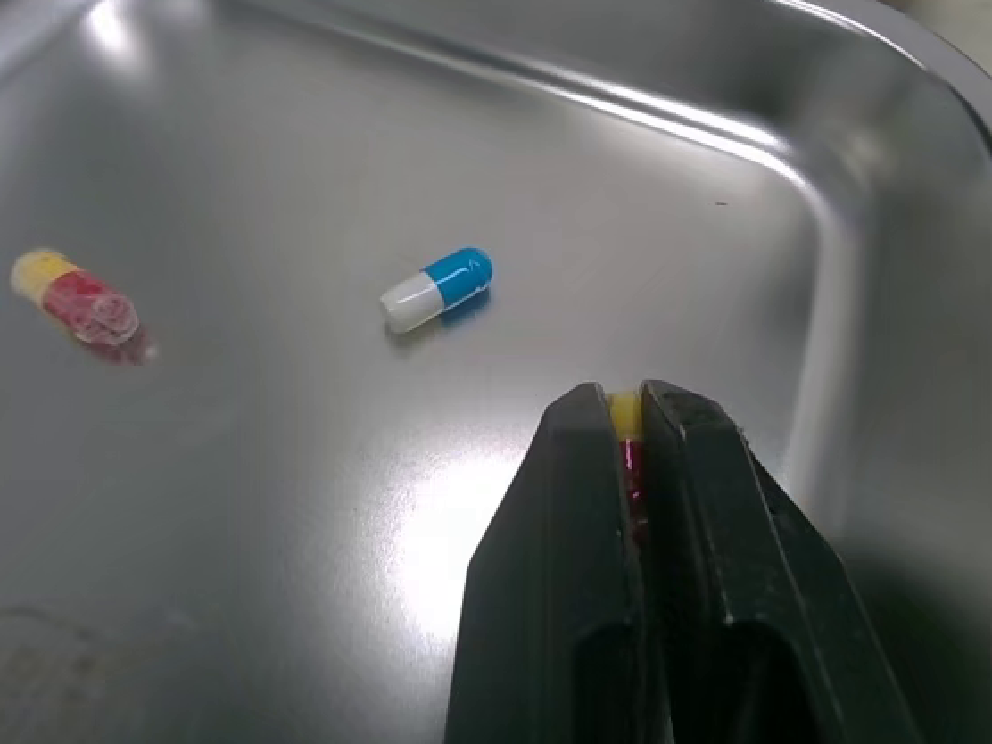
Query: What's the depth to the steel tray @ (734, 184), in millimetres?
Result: 135 mm.
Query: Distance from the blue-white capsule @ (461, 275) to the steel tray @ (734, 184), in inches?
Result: 2.3 in.
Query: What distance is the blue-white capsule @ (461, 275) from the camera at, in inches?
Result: 4.3 in.
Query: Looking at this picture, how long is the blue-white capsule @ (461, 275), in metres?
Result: 0.019 m.
